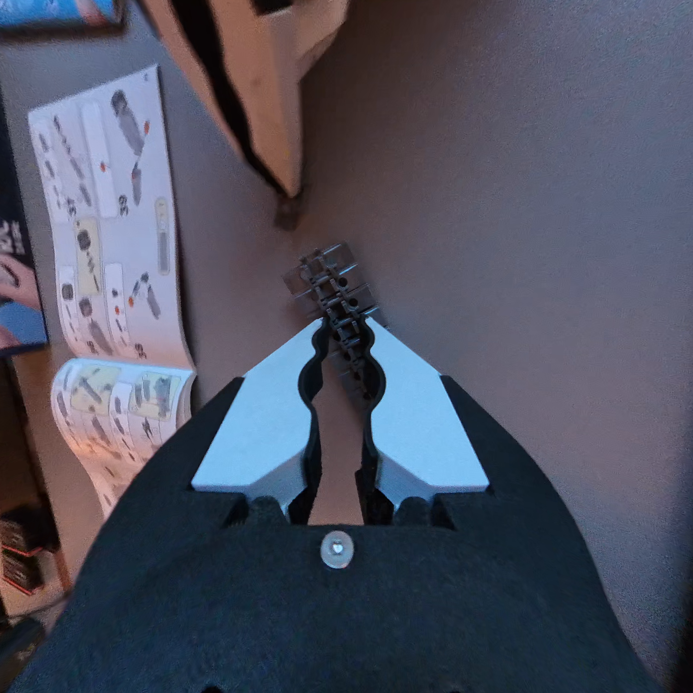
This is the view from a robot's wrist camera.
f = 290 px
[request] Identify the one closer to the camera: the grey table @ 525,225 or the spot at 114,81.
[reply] Pretty sure it's the grey table @ 525,225.
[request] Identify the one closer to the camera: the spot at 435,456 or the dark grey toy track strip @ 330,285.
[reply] Pretty sure it's the spot at 435,456.
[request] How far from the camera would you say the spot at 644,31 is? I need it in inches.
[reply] Roughly 4 inches.
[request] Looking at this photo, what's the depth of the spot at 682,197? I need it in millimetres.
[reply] Depth: 109 millimetres.
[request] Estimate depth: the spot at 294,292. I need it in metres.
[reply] It's roughly 0.15 metres from the lens.
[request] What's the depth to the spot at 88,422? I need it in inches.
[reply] About 9 inches from the camera.
